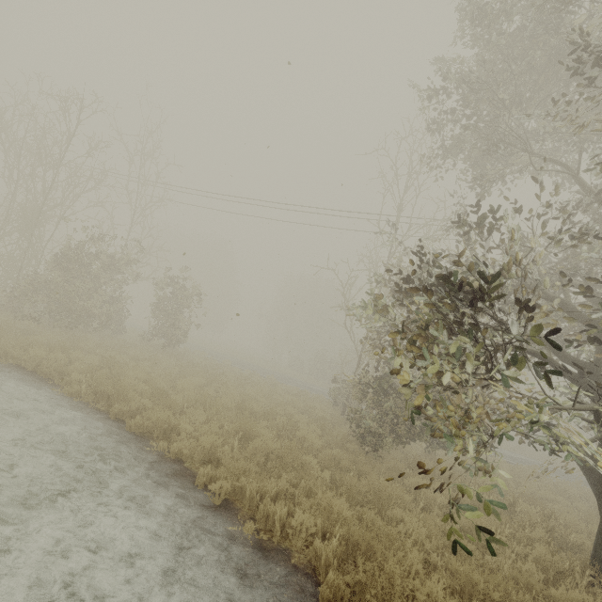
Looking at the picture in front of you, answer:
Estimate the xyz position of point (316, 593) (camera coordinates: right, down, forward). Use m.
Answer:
(0.20, 3.77, 3.89)

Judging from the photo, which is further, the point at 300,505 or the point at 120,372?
the point at 120,372

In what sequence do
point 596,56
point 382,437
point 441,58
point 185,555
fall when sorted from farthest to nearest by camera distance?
point 441,58 → point 382,437 → point 596,56 → point 185,555

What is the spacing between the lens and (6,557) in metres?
3.33

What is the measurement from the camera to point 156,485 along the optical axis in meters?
5.19

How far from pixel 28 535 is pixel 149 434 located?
133 inches

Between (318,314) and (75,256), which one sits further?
(318,314)

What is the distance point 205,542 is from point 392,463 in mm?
6138

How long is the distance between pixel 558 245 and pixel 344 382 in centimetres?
1352

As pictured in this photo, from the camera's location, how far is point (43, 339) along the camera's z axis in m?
10.8

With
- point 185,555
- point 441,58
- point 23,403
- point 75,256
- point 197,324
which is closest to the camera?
point 185,555

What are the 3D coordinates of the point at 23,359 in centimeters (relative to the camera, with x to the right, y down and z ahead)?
(-846, 179, 919)

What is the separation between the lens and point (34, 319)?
1345cm

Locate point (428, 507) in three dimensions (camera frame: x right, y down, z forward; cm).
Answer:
(308, 499, 727)

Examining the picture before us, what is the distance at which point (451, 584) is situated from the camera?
4.32m

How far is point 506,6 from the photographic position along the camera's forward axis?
9016mm

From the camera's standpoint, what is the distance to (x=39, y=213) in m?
14.6

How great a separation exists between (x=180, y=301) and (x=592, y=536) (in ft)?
62.9

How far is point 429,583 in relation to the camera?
12.5ft

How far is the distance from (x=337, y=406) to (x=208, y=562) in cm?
1380

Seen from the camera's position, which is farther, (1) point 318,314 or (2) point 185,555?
(1) point 318,314

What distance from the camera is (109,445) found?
6.12m

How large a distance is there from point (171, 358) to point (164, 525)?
12.0m
